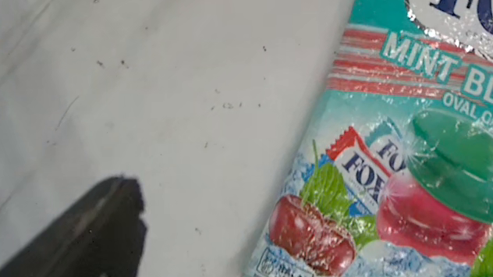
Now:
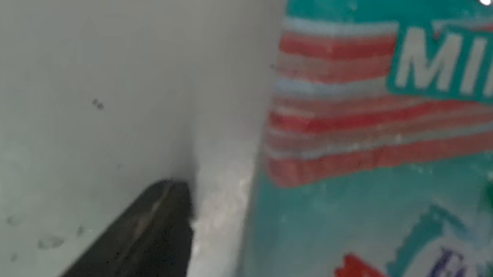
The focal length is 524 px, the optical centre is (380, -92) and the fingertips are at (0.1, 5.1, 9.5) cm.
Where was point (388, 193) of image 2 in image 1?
[371, 105]
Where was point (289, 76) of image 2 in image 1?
[343, 45]
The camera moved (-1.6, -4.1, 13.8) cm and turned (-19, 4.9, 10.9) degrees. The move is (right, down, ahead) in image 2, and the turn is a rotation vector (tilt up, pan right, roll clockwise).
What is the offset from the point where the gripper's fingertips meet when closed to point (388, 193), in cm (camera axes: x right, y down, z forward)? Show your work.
Match in image 1: (371, 105)
Lens distortion: small
Without the rotation = (371, 105) rotated by (19, -4.9, -10.9) degrees = (347, -74)
Disparity in y = -74 − 193 = -267 px
Pixels from centre = -74 − (-92) = 18 px
Depth = (focal length × move down − pixels from centre × move ahead) ÷ disparity = (524 × (-4.1) − 18 × 13.8) ÷ (-267) = (-2148.4 − 248.4) ÷ (-267) = -2396.8 ÷ (-267) = 9.0 cm
Right of the camera ≈ 0.1 cm
Down from the camera ≈ 4.6 cm
From the fingertips = (right, down, depth) − fingertips = (0.1, 4.6, 9.0) − (0.1, 5.1, 9.5) = (0.0, -0.5, -0.5) cm
If I closed now, would that point be between the fingertips? yes
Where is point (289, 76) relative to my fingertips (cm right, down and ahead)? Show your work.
Match in image 1: (343, 45)
Lens distortion: small
Without the rotation = (343, 45) rotated by (19, -4.9, -10.9) degrees = (309, -122)
Disparity in y = -122 − 76 = -198 px
Pixels from centre = -122 − (-92) = -30 px
Depth = (focal length × move down − pixels from centre × move ahead) ÷ disparity = (524 × (-4.1) − (-30) × 13.8) ÷ (-198) = (-2148.4 − (-414)) ÷ (-198) = -1734.4 ÷ (-198) = 8.8 cm
Right of the camera ≈ -1.5 cm
Down from the camera ≈ 2.6 cm
From the fingertips = (right, down, depth) − fingertips = (-1.5, 2.6, 8.8) − (0.1, 5.1, 9.5) = (-1.6, -2.5, -0.7) cm
If I closed now, would that point be between the fingertips? no
